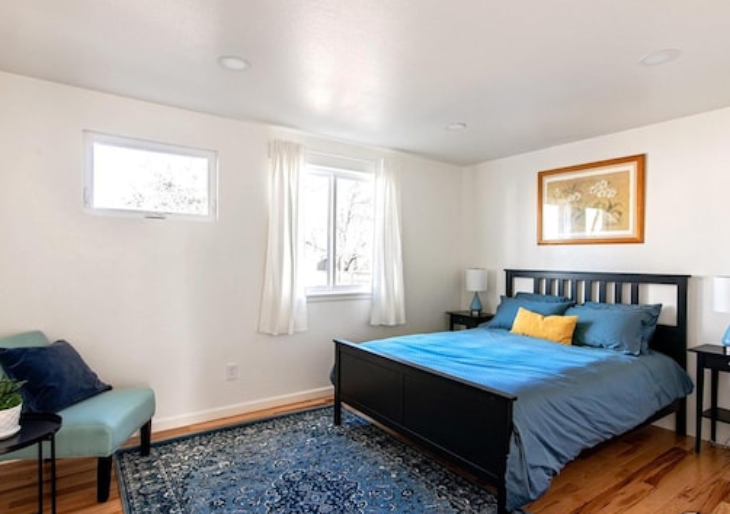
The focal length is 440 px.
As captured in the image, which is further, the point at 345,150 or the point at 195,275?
the point at 345,150

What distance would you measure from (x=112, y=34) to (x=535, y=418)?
2.94 meters

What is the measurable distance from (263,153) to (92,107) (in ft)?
4.07

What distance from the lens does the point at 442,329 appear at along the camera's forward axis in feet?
16.9

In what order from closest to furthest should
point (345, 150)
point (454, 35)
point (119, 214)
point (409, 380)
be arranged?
1. point (454, 35)
2. point (409, 380)
3. point (119, 214)
4. point (345, 150)

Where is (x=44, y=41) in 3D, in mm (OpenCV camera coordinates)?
(-1728, -1158, 2506)

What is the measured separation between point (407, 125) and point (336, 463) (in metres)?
2.69

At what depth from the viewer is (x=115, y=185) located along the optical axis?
331 centimetres

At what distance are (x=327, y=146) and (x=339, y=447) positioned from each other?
2.66 meters

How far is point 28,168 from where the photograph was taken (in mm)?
2979

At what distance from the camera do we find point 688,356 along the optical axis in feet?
10.9

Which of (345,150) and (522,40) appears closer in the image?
(522,40)

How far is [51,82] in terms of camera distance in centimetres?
305

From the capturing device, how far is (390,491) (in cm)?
245

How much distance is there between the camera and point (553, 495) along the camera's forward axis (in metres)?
2.43

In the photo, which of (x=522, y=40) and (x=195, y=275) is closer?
(x=522, y=40)

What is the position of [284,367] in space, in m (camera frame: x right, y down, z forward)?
(-0.72, 1.00, 3.98)

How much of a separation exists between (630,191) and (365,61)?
102 inches

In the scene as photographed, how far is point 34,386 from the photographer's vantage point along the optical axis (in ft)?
8.19

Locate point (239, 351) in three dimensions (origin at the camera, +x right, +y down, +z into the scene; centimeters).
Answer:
(-106, 81, 375)

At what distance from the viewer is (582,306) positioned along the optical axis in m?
3.75

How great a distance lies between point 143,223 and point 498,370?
272 cm

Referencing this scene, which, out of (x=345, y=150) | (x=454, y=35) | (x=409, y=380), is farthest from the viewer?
(x=345, y=150)
